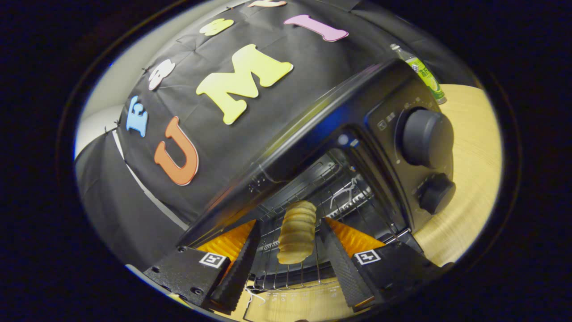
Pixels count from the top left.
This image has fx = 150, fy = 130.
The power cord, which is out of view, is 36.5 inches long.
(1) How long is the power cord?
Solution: The power cord is 36.5 inches long.
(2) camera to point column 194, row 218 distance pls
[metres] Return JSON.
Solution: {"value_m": 0.627}
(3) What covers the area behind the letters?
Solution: Black fabric or sheeting
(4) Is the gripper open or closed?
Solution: Open
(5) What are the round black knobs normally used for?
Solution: They are turned to adjust an appliance's settings.
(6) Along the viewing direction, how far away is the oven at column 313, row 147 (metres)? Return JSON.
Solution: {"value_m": 0.058}
